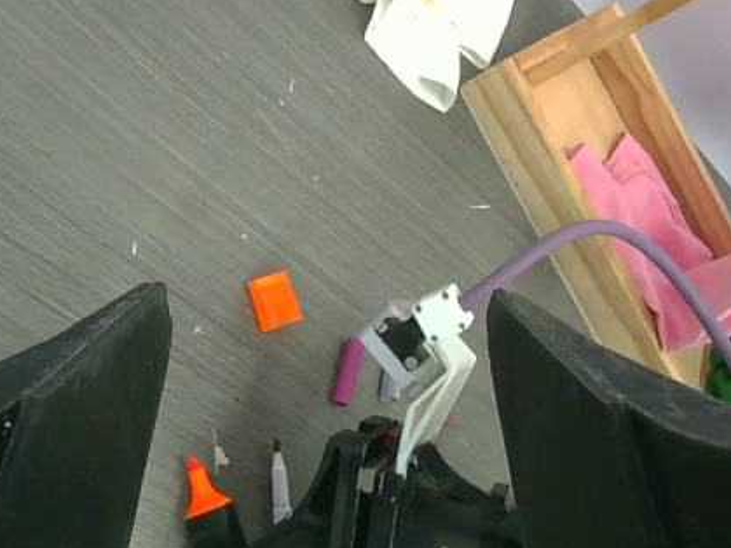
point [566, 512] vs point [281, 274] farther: Point [281, 274]
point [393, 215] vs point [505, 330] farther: Point [393, 215]
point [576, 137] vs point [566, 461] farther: Point [576, 137]
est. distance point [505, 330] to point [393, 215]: 36.1cm
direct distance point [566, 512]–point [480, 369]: 41.4cm
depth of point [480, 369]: 51.1cm
